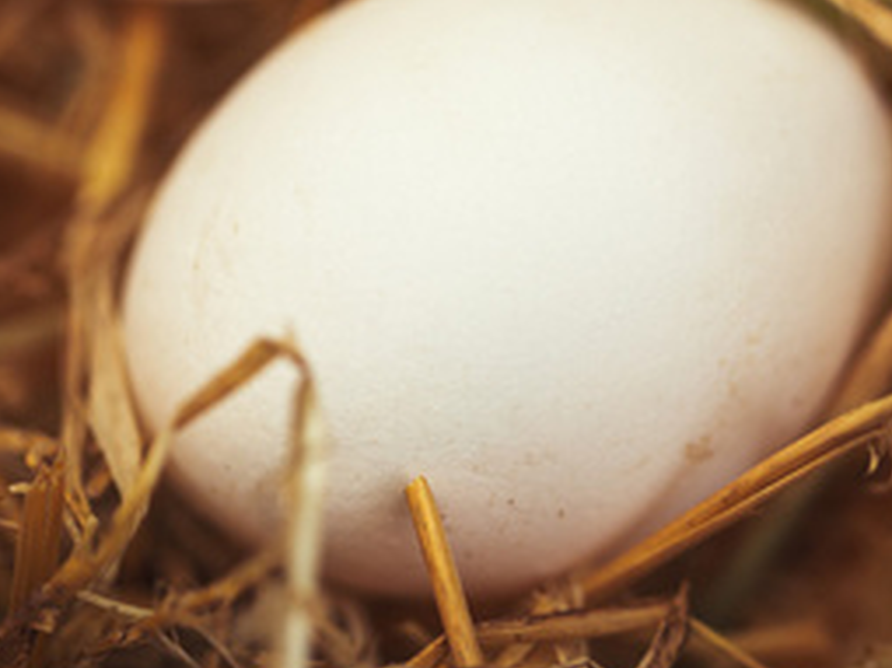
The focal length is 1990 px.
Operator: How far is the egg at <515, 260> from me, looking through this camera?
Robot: Around 0.135 meters.
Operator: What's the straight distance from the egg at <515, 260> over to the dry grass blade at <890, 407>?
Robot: Around 0.027 meters.
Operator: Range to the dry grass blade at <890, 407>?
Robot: Around 0.132 meters.
